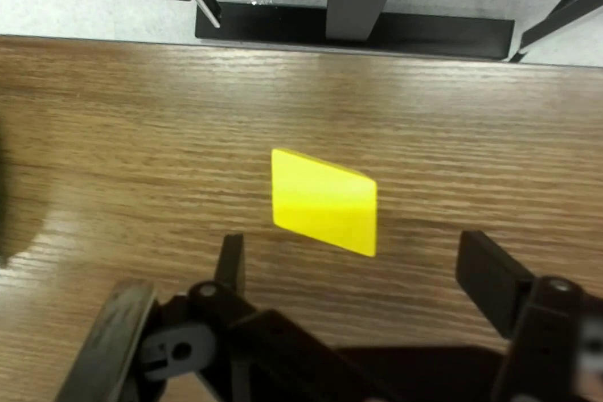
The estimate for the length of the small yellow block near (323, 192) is 52 millimetres.
